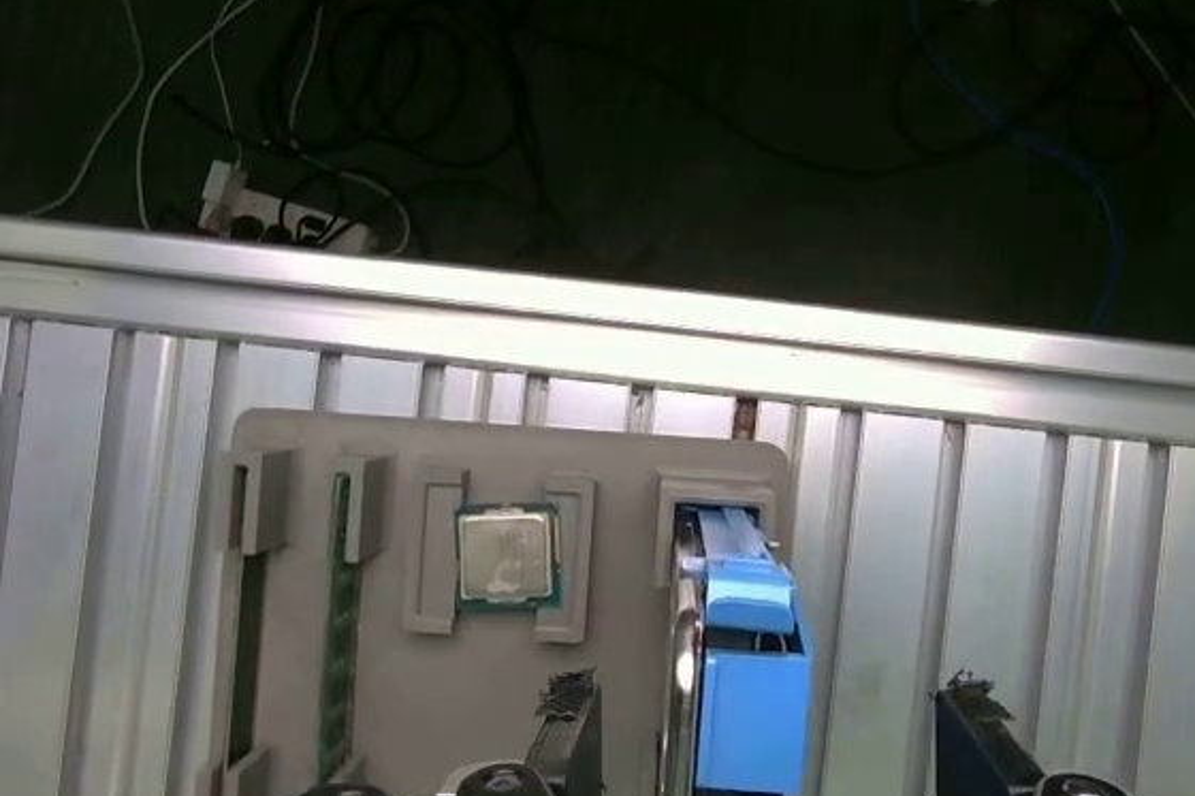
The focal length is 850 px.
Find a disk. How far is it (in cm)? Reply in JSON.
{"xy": [750, 654], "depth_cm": 16.1}
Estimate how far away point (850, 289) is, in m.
1.126
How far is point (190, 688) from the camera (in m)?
0.315
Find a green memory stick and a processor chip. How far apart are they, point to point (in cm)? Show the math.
Green memory stick: pixel (333, 619), depth ≈ 28.7 cm
Processor chip: pixel (506, 560), depth ≈ 29.8 cm
Gap in the image plane ≈ 6.0 cm
Depth gap = 29.8 - 28.7 = 1.1 cm
Distance = sqrt(gap in the image plane^2 + depth gap^2) = sqrt(6.0^2 + 1.1^2) = 6.1 cm
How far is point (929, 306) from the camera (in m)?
1.129
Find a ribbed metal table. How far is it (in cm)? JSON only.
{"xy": [1172, 560], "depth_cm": 32.0}
